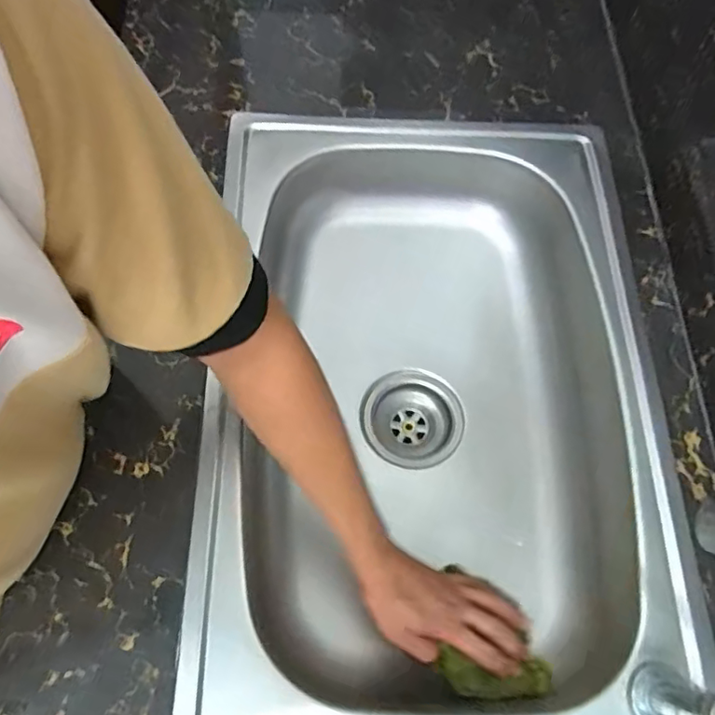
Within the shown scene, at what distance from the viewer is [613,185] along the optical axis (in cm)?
62.7

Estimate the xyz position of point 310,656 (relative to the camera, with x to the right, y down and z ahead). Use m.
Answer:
(-0.042, 0.260, 0.479)

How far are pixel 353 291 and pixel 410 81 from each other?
251 millimetres

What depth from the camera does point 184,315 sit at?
0.29 m

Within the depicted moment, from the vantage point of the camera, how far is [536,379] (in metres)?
0.68

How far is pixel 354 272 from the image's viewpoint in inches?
26.99

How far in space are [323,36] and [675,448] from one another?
1.953 feet

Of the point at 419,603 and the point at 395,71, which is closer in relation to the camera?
the point at 419,603

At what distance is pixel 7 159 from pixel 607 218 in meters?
0.58

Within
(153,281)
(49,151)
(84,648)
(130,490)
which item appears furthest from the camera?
(130,490)

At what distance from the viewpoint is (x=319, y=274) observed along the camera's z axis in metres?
0.68

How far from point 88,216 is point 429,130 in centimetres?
49.0

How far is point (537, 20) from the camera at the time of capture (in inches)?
29.79

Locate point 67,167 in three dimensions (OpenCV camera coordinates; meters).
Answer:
(-0.110, -0.071, 0.209)

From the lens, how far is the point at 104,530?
0.44 m

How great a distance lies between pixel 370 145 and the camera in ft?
2.06

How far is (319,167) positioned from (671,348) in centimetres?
40.1

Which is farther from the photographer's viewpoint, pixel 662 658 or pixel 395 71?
pixel 395 71

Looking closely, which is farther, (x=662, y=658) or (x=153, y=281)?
(x=662, y=658)

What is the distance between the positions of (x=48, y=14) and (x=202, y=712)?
424 mm

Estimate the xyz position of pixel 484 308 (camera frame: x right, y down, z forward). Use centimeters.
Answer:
(14.8, -5.8, 69.0)

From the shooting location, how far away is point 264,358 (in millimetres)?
375

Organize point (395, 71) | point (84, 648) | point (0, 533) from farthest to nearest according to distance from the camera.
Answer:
1. point (395, 71)
2. point (84, 648)
3. point (0, 533)
